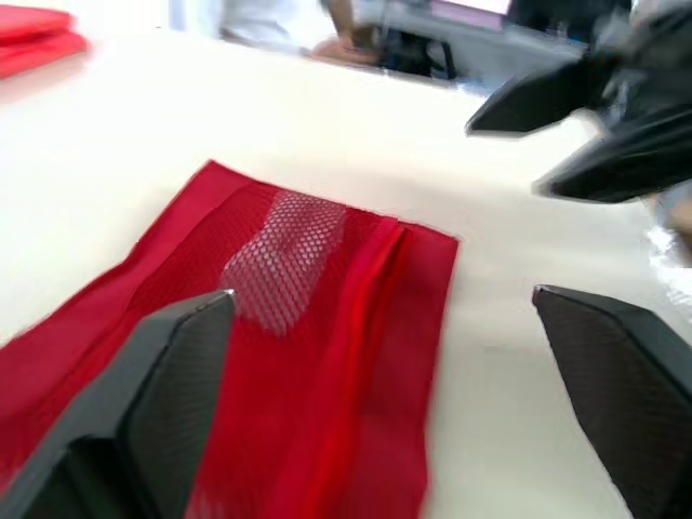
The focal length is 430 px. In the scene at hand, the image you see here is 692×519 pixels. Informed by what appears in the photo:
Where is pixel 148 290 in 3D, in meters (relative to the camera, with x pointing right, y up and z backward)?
(-0.099, -0.015, -0.210)

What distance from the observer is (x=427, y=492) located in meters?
0.163

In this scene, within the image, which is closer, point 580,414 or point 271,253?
point 580,414

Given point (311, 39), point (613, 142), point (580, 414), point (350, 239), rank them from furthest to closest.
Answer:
point (311, 39)
point (350, 239)
point (613, 142)
point (580, 414)

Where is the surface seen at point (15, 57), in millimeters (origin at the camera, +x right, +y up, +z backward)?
(-325, 198, -411)

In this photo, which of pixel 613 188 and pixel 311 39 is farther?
pixel 311 39

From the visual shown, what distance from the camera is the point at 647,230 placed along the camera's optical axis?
0.352 meters

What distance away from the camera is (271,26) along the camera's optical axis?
3.063ft

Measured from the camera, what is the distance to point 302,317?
0.213m

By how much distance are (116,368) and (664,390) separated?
3.20 inches

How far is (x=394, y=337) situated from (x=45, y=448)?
0.569ft

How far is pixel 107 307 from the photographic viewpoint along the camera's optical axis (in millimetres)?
198

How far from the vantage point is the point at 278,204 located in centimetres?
27.2

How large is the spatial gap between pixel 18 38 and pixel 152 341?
51.9cm

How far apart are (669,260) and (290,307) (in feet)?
0.983

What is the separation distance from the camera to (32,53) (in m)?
0.428

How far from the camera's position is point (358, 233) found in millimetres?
263
